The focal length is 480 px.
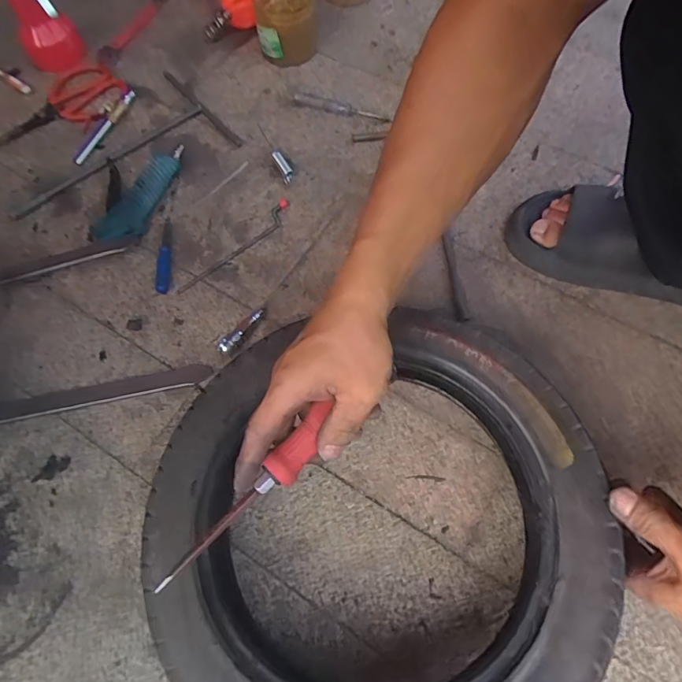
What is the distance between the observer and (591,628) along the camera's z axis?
0.316 meters

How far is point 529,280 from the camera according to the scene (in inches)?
21.46

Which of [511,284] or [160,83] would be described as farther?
[160,83]

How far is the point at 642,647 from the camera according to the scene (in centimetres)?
39.5

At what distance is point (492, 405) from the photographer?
1.313 feet

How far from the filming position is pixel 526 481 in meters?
0.387

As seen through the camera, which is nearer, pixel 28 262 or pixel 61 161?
pixel 28 262

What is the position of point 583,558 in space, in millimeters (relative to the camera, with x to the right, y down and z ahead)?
(168, 151, 336)

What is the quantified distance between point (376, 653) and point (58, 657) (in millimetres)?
262

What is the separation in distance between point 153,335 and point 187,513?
0.216m

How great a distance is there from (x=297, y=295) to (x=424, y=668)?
36.8 centimetres

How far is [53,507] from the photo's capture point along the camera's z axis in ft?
1.468

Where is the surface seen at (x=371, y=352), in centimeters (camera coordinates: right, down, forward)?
(1.9, 0.7, 30.4)

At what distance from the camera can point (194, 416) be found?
0.416 meters

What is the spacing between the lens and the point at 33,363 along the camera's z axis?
50.6 centimetres

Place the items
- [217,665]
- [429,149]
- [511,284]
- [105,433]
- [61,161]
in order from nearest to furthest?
1. [429,149]
2. [217,665]
3. [105,433]
4. [511,284]
5. [61,161]

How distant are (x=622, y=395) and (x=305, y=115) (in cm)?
51.1

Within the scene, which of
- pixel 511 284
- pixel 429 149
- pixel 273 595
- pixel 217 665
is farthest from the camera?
pixel 511 284

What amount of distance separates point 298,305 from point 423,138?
0.893 ft

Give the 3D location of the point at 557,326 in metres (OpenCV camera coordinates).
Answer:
(0.232, -0.016, 0.520)

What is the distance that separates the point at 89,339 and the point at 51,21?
43.2 centimetres

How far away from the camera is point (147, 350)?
512 millimetres

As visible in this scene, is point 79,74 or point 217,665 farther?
point 79,74
